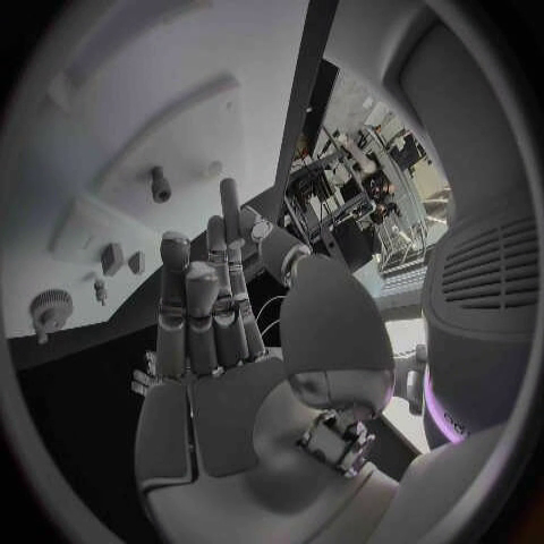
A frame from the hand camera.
<question>Work out how far the spot at pixel (x=357, y=113) is from the camera's viewpoint. In cm, please. Leave out the unit.</question>
<answer>133.5</answer>
<question>Which is the more faraway one, the spot at pixel (x=331, y=237) or the spot at pixel (x=270, y=184)?</question>
<answer>spot at pixel (x=331, y=237)</answer>
<question>Camera-to-spot at pixel (x=211, y=179) range in cm? Leave out the unit.</question>
<answer>14.1</answer>
<question>How far from the spot at pixel (x=211, y=179) is the spot at pixel (x=357, y=113) in cm? Leave out the unit.</question>
<answer>226.2</answer>
<question>Of the spot at pixel (x=141, y=282) and the spot at pixel (x=329, y=247), which one is farther from the camera?</question>
<answer>spot at pixel (x=329, y=247)</answer>
<question>How much distance separates the camera from the spot at pixel (x=307, y=145) in cm? Leave out the unit.</question>
<answer>89.8</answer>
